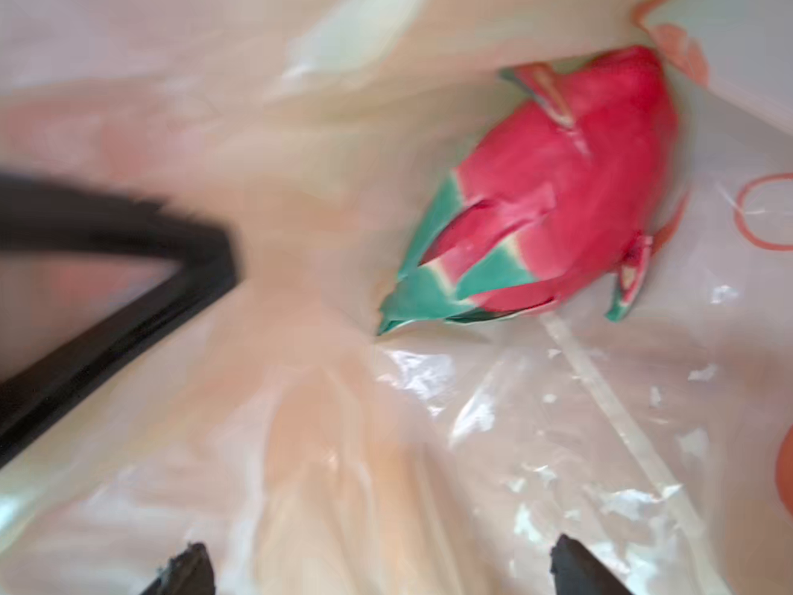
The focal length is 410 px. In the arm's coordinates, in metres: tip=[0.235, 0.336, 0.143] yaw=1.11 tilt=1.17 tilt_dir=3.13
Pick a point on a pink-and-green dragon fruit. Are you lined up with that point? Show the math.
Pink-and-green dragon fruit: pixel (558, 192)
Spot straight below the gripper: (591, 564)
Gap right in the image ≈ 0.047 m (measured parallel to the ground, though from here the point appears left of the landing spot)
Gap up in the image ≈ 0.113 m
Image right, in the arm's axes = (cos(yaw), sin(yaw)) = (cos(1.11), sin(1.11)) = (0.445, 0.896)
Image up, in the arm's axes = (-sin(yaw), cos(yaw)) = (-0.896, 0.445)
Move = gap right * image right + gap up * image up = 0.047 * (0.445, 0.896) + 0.113 * (-0.896, 0.445) = (-0.080, 0.092) m
Target = tip + move = (0.235, 0.336) + (-0.080, 0.092) = (0.155, 0.428) m
Length of the move = sqrt((-0.080)^2 + 0.092^2) = 0.122 m
Lined up (within 0.02 m)? 0.122 >= 0.02, so no
